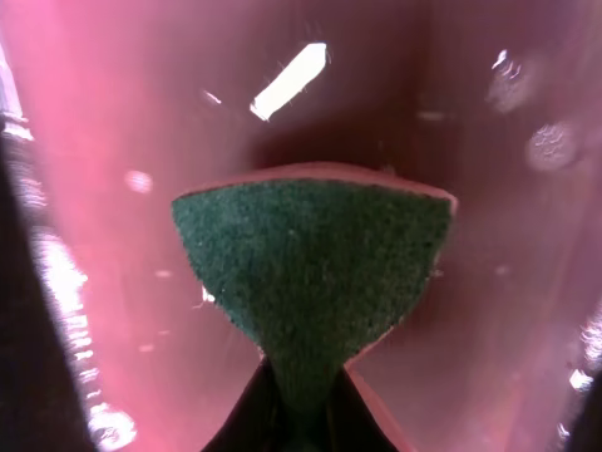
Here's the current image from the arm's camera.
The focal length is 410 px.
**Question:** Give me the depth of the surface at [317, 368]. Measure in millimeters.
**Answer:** around 89 millimeters

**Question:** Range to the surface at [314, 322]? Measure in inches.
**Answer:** around 3.3 inches

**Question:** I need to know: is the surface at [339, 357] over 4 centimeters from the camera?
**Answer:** yes

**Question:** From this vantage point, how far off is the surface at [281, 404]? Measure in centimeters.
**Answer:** around 7.9 centimeters

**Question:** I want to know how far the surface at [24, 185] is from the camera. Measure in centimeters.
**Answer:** around 11.8 centimeters

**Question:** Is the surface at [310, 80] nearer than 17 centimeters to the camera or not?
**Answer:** yes

